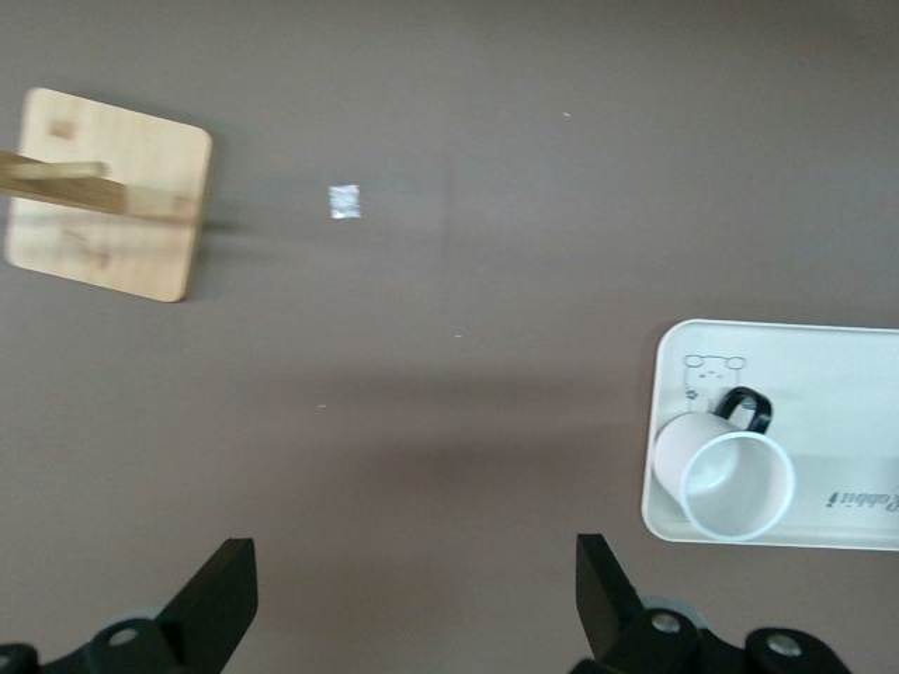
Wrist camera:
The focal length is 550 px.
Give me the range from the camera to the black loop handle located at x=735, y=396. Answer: Around 49.4 centimetres.
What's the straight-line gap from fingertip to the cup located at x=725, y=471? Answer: It measures 44.8 centimetres.
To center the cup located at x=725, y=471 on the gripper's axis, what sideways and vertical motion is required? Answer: The alignment correction needed for the cup located at x=725, y=471 in the end effector's frame is 26.9 centimetres right and 9.1 centimetres down.
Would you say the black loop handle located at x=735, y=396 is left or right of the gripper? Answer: For the black loop handle located at x=735, y=396, it's right.
